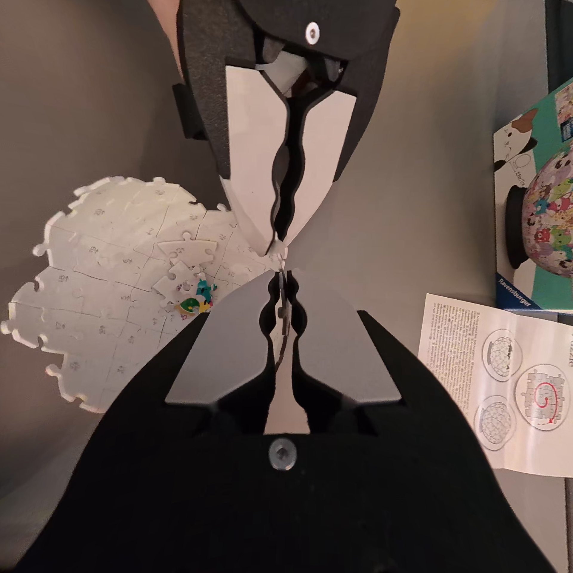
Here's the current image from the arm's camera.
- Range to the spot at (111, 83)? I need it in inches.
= 8.1
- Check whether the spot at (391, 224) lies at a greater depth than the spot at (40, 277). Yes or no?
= yes
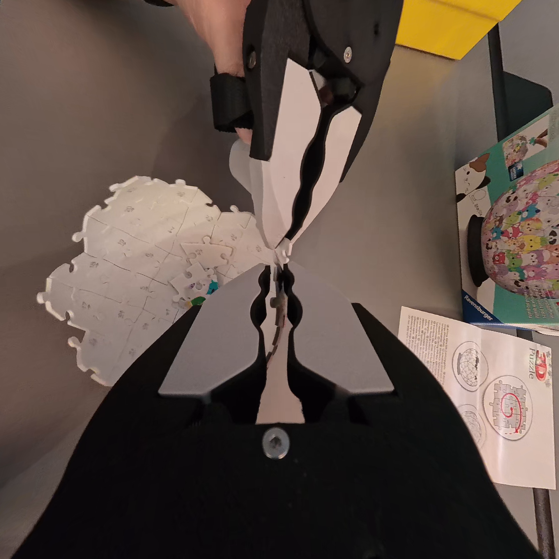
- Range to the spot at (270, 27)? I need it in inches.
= 3.5
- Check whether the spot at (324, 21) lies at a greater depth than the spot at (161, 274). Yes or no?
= no
